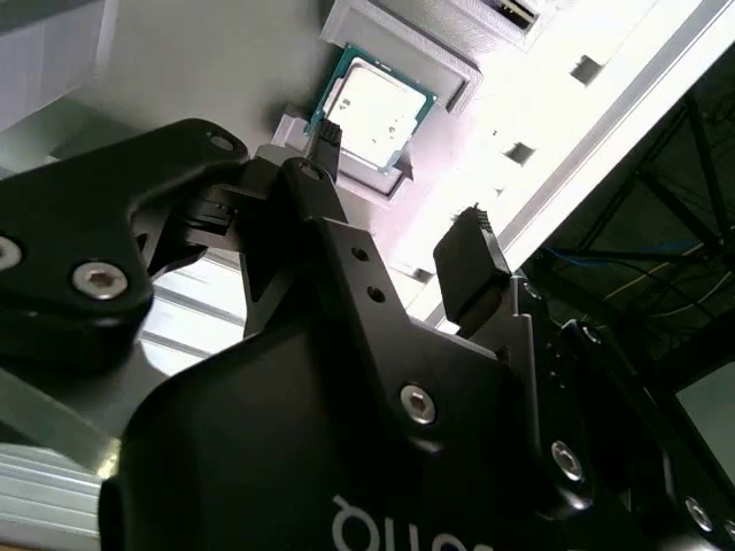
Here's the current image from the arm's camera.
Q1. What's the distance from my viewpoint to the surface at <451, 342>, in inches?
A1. 3.8 inches

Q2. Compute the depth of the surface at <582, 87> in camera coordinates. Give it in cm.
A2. 18.2 centimeters

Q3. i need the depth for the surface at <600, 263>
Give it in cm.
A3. 125.7 centimeters

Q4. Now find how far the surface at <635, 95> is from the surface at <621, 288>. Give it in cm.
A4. 131.1 centimeters

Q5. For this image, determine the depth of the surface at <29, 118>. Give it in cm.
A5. 18.5 centimeters

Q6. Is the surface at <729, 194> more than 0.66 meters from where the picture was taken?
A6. yes

